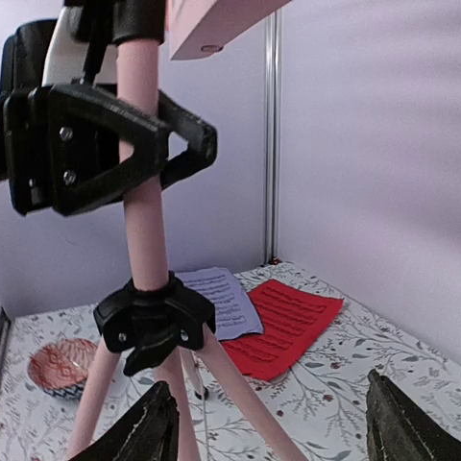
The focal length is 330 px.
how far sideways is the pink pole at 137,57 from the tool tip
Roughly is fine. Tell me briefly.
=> 5 cm to the left or so.
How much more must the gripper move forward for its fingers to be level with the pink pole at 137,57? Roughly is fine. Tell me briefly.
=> 7 cm.
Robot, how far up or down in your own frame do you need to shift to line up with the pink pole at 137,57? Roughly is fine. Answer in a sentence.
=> It's 10 cm up.
